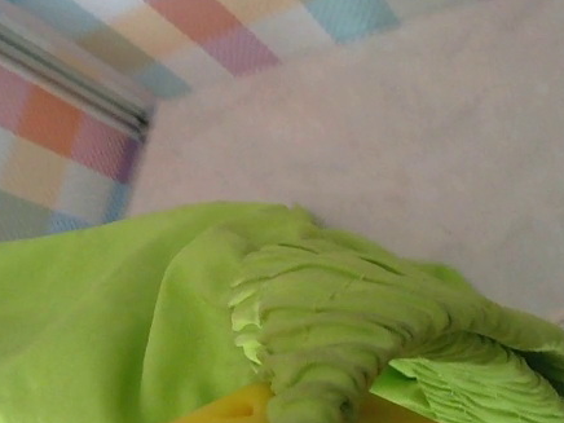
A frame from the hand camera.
So how far is point 357,179 from point 149,96?
a. 45.9 cm
b. 70.2 cm
=> a.
So how far is point 409,89 from point 554,71?
a. 14.1 cm
b. 37.5 cm
c. 23.0 cm
d. 61.2 cm
=> a.
So how far is point 466,340 from point 217,65?
a. 157.4 cm
b. 238.4 cm
c. 104.0 cm
d. 68.7 cm
=> d.
Tell me how far into the scene point 357,179 sits, measured from the camera.
a. 17.3 cm
b. 30.5 cm
c. 94.9 cm
d. 53.8 cm
=> d.
At what distance from the camera does point 149,96 appear?
a. 223.6 cm
b. 84.9 cm
c. 137.8 cm
d. 362.7 cm
=> b.
